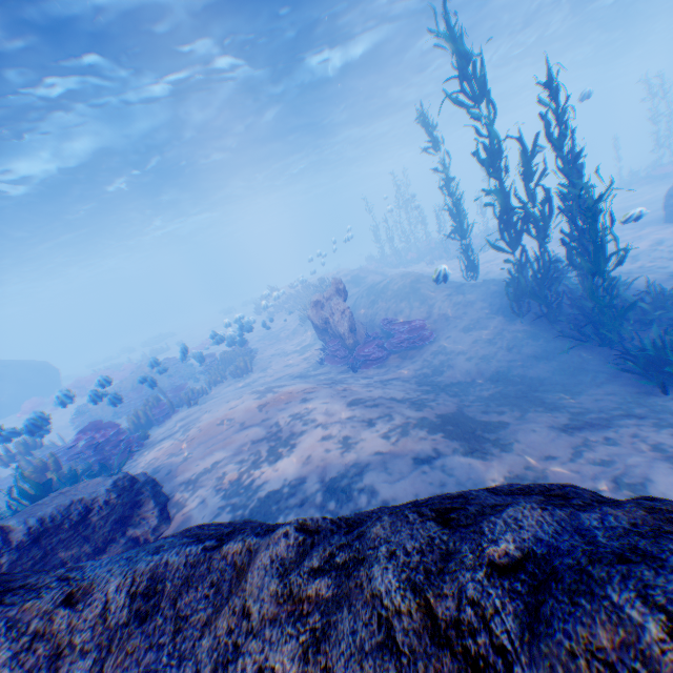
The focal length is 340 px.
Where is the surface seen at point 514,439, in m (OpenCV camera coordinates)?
(2.55, 1.47, 4.81)

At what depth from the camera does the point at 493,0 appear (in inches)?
682

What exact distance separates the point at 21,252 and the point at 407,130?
40879 millimetres

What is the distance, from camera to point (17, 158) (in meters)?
15.5

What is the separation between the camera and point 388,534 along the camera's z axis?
49.3 inches

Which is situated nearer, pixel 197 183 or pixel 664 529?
pixel 664 529

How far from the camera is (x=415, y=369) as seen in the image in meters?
10.1

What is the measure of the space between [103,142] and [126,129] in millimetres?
1488

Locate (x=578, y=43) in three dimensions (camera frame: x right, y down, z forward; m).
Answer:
(21.77, -26.30, 30.22)

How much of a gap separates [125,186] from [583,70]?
54.5 metres

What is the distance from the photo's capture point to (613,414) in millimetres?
5238

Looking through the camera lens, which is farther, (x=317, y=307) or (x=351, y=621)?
(x=317, y=307)

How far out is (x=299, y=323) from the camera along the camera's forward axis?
20781 mm

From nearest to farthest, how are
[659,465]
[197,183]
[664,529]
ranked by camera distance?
1. [664,529]
2. [659,465]
3. [197,183]

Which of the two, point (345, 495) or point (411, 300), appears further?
point (411, 300)

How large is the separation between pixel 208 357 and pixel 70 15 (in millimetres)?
13611

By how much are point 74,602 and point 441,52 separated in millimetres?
28438

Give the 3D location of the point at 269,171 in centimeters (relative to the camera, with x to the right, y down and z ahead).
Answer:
(-680, -1677, 3428)

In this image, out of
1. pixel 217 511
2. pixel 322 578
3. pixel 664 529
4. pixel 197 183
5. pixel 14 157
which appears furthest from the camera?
pixel 197 183

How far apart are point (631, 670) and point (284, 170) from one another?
133 feet

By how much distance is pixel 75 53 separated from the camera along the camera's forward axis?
10867 mm

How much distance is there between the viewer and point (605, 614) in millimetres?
702

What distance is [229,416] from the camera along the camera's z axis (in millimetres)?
7676
